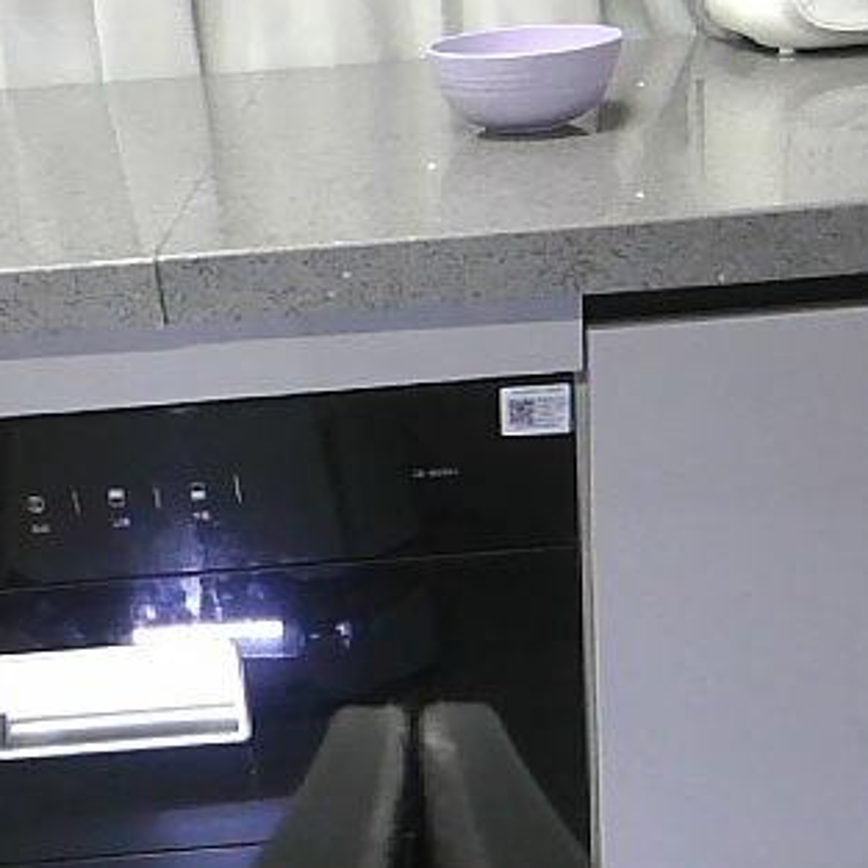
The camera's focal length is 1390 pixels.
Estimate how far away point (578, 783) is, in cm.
90.9
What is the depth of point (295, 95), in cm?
118.2
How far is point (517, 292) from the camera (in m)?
0.747
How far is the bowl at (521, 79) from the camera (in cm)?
92.1
